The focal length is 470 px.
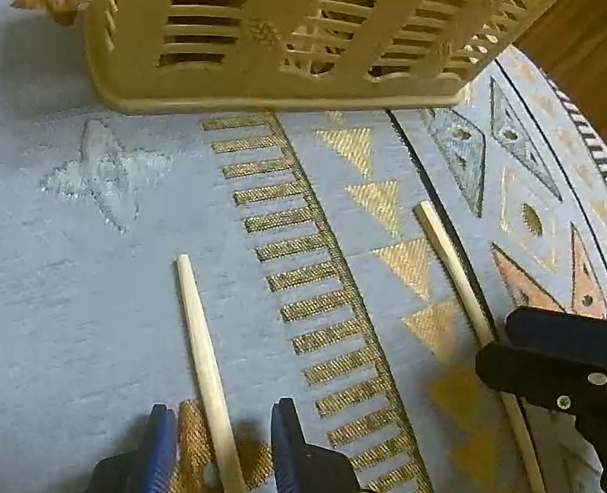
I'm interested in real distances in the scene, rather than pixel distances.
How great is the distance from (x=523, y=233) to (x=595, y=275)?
70mm

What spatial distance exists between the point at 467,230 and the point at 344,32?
0.099m

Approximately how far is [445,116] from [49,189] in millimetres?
185

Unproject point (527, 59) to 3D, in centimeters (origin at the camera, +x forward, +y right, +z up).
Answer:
(31.1, 17.5, 14.5)

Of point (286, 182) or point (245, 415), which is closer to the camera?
point (245, 415)

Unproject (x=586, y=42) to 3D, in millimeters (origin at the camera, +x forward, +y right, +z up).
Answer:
(703, 541, 392)

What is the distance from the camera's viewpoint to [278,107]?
176mm

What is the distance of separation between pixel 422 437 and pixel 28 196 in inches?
6.02

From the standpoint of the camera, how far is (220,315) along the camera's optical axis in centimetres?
13.7

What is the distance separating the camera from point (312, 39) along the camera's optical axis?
5.78 inches

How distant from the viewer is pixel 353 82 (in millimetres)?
180

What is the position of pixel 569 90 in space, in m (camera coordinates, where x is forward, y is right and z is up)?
(0.787, 0.534, 0.319)

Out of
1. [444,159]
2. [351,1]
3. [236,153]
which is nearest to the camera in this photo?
[351,1]

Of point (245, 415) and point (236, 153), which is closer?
point (245, 415)

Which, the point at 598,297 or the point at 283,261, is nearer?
the point at 283,261

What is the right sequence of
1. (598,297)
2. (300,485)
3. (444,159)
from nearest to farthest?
(300,485) < (444,159) < (598,297)

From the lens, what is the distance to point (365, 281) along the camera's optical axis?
6.46 inches

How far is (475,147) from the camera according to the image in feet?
0.744

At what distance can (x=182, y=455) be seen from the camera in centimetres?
11.6

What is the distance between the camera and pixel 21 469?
0.096 metres

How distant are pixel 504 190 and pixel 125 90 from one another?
182 millimetres

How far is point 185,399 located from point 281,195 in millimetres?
77

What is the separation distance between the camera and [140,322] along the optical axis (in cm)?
12.6
